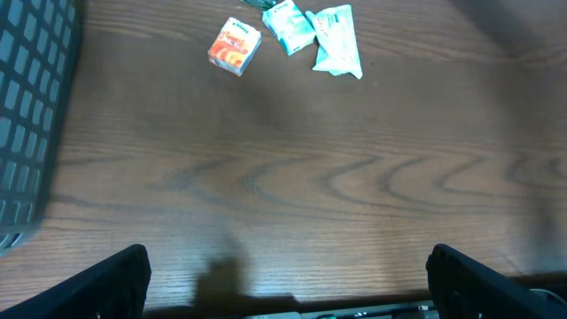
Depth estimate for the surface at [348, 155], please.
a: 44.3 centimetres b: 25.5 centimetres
a
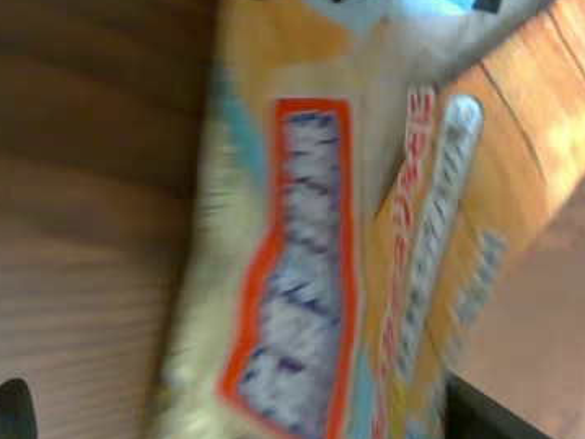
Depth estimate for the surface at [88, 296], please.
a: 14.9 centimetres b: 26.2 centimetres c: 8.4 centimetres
a
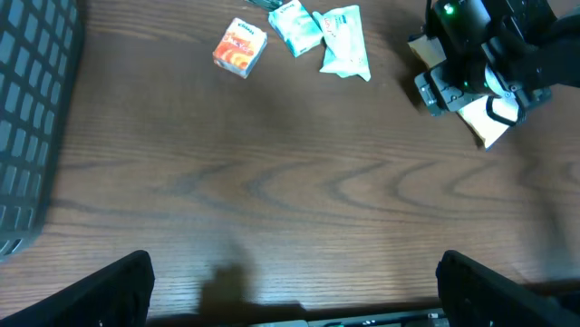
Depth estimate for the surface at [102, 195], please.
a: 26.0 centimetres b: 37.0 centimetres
b
